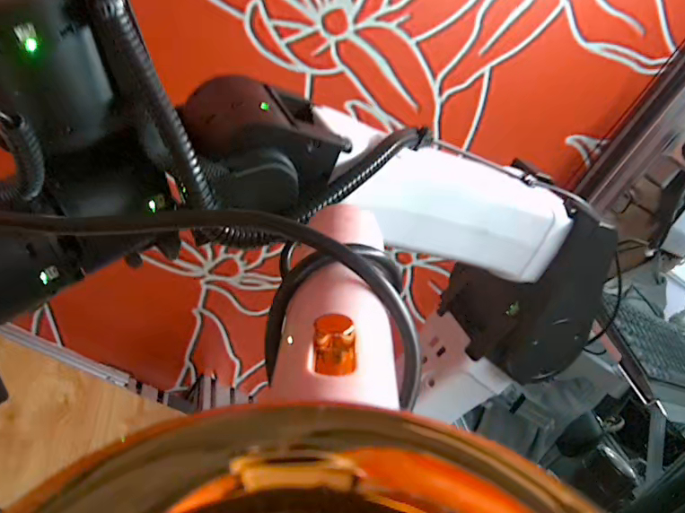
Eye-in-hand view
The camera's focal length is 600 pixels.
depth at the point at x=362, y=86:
27 in.
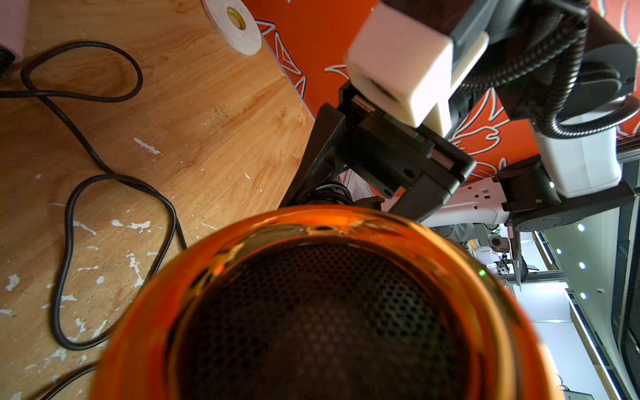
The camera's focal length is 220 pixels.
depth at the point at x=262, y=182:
16 in.
